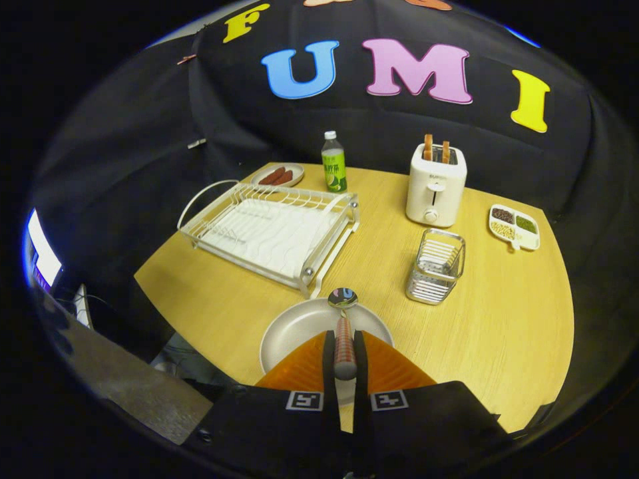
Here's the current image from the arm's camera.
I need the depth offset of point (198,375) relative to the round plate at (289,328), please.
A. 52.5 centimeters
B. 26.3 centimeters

A.

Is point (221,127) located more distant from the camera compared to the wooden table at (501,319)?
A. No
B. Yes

B.

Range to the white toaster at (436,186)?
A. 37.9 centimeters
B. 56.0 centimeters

A.

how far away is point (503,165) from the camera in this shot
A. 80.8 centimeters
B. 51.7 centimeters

B.

